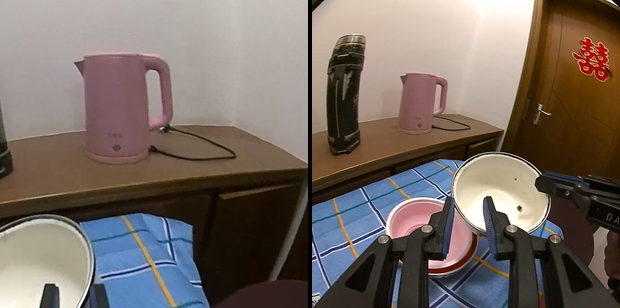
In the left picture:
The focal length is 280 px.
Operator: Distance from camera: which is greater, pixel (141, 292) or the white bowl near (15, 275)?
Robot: pixel (141, 292)
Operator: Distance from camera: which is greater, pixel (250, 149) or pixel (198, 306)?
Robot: pixel (250, 149)
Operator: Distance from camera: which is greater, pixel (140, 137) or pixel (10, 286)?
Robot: pixel (140, 137)
